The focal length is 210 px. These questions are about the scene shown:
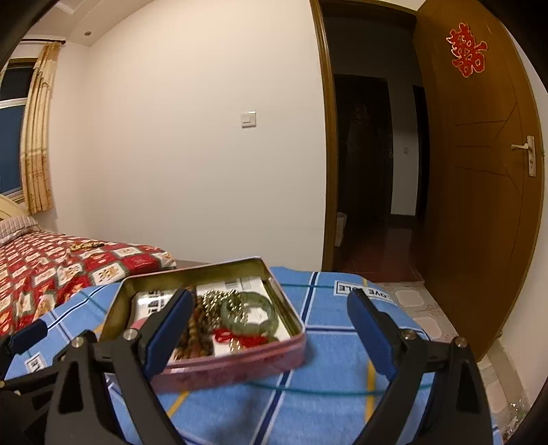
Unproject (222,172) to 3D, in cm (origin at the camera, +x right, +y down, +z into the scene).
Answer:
(-28.2, -38.1, 124.0)

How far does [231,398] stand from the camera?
0.461 feet

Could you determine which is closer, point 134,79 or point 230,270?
point 230,270

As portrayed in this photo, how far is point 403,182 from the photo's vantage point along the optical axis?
2.418 m

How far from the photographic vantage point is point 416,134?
2.128 metres

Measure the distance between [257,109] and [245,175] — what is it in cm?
41.2

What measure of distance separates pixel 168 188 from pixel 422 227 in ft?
10.227

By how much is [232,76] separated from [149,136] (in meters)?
0.728

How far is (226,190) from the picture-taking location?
4.178ft

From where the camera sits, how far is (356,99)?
86.16 inches

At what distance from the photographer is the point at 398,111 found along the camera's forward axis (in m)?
2.093

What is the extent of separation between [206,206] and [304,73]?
1048 mm

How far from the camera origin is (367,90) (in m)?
2.100

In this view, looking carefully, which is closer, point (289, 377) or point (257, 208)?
point (289, 377)

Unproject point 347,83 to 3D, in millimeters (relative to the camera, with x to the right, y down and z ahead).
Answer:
(1076, -2029, 2131)

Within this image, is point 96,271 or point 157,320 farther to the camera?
point 96,271

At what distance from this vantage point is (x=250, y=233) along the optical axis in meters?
1.344

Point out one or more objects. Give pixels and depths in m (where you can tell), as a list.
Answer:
- green bangle [248, 309]
- box [239, 356]: 0.143 m
- whole brown door [479, 188]
